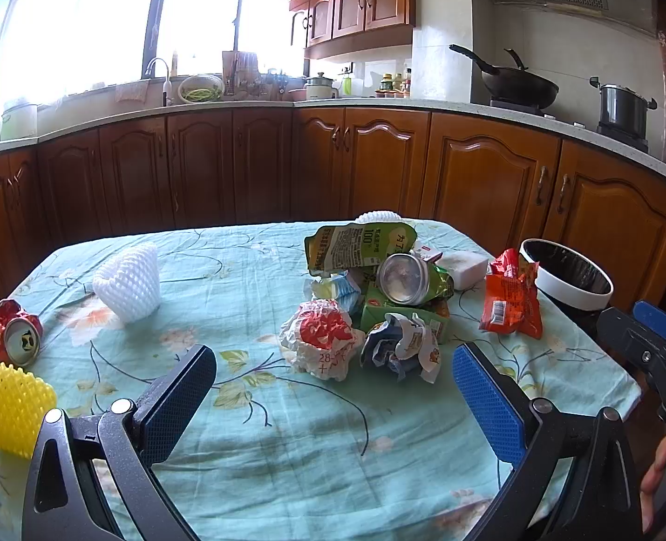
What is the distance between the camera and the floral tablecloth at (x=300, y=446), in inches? 6.3 in
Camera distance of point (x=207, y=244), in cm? 41.5 cm
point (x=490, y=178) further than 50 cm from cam yes
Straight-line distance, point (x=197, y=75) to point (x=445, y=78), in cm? 142.8 cm
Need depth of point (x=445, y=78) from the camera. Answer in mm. 977 mm
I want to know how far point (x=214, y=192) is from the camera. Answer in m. 1.351 m
